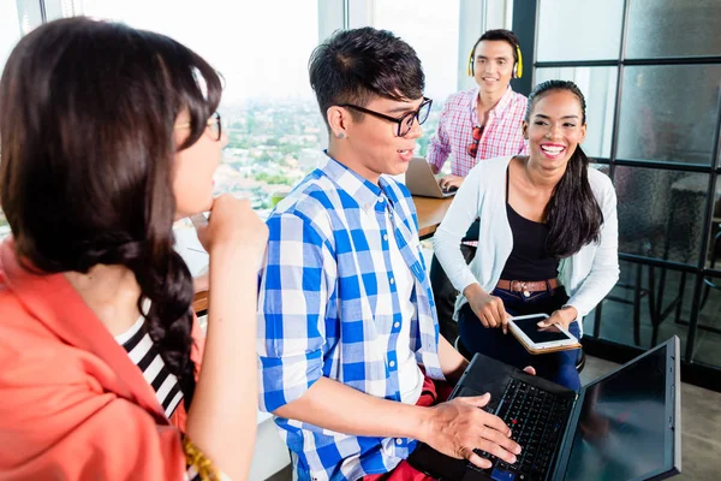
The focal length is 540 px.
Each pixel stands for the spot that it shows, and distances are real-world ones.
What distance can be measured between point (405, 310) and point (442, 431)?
0.27 m

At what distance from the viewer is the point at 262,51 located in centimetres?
204

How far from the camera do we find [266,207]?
2.13 meters

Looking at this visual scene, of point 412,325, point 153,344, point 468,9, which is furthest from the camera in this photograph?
point 468,9

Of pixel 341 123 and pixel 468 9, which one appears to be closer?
pixel 341 123

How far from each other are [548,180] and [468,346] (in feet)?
2.15

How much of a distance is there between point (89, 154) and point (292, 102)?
5.74 ft

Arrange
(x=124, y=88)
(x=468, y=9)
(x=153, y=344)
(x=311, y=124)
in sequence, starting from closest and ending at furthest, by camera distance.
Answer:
(x=124, y=88), (x=153, y=344), (x=311, y=124), (x=468, y=9)

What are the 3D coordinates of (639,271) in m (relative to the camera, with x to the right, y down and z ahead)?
(1.40, 0.15, 2.68)

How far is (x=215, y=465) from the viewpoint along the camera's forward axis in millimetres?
626

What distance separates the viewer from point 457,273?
6.03 feet

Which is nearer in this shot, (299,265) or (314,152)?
(299,265)

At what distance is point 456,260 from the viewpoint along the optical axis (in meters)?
1.86

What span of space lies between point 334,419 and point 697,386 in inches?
93.0

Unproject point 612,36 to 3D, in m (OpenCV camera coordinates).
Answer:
(1.19, -0.96, 2.53)

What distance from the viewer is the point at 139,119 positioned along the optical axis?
0.57m

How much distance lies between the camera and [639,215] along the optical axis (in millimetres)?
2627

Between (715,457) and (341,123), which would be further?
(715,457)

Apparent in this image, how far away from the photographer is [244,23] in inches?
76.7

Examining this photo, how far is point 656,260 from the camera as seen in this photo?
8.57 feet

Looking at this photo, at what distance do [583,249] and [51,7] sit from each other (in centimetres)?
176

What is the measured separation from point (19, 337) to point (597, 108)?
2.68 m

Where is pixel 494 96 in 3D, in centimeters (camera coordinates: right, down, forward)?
(69, -74, 277)
